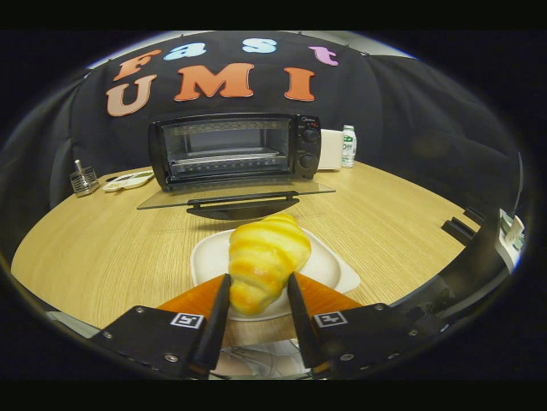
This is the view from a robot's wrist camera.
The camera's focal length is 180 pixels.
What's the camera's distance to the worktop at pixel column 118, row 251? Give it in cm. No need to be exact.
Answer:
About 18 cm from the camera.
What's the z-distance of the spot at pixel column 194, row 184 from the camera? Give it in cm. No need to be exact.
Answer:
Somewhere near 38 cm.
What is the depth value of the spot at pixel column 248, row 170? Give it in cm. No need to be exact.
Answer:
Roughly 42 cm.
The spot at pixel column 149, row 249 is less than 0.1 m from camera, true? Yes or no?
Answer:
No
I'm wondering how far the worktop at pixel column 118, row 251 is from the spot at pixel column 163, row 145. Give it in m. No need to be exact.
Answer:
That's roughly 0.28 m.
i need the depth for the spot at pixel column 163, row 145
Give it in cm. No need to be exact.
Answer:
Somewhere near 33 cm.
